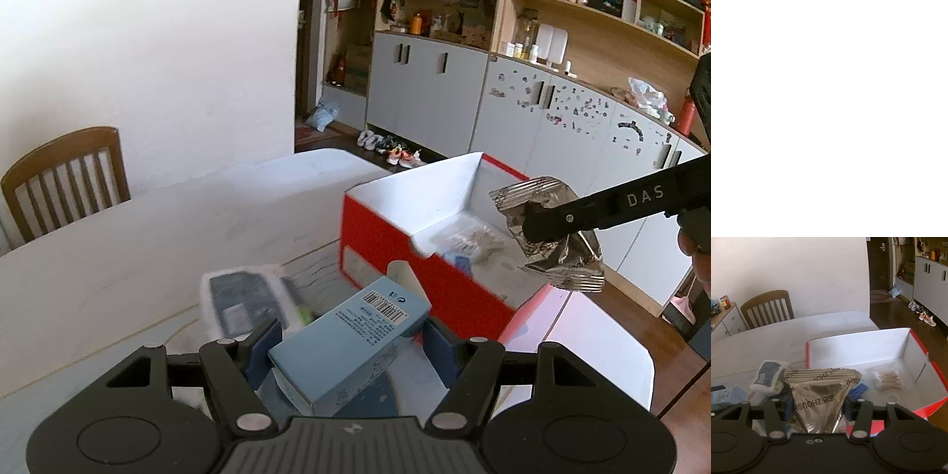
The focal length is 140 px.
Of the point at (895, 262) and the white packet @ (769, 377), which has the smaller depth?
the white packet @ (769, 377)

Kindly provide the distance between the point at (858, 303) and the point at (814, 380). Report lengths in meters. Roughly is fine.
approx. 1.28 meters

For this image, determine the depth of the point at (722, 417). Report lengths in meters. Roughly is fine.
approx. 0.06 meters

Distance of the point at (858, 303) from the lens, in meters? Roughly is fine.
approx. 1.26 meters

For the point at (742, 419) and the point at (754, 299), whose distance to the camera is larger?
the point at (754, 299)

